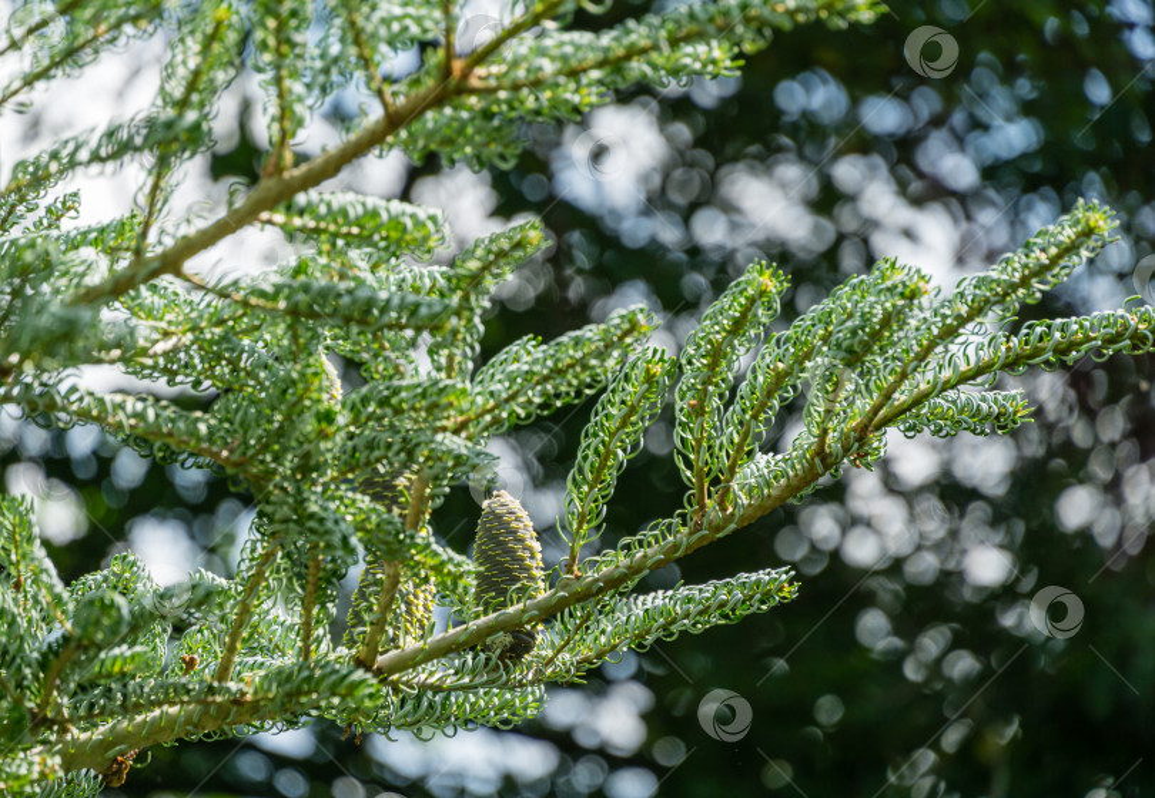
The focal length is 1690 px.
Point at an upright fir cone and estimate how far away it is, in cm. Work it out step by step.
Position in the image: (508, 569)
Opposite edges: (502, 490), (512, 660)
Apparent size = sqrt((512 - 502)^2 + (660 - 490)^2) = 170 px
True size: about 5.8 cm
Depth = focal length * true size / apparent size = 1690 * 5.8 / 170 = 57.7 cm
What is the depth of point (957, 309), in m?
0.494
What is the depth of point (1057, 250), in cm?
49.5
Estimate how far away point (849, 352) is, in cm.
50.1
